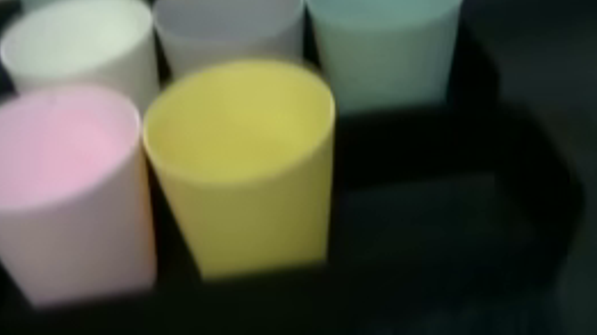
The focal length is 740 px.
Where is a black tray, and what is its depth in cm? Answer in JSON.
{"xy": [454, 188], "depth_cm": 35.8}
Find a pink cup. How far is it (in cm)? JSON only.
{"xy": [44, 153], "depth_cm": 31.0}
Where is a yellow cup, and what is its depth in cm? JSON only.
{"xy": [242, 119], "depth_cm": 31.8}
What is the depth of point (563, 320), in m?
0.293
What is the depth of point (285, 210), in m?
0.265
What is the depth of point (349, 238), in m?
0.340
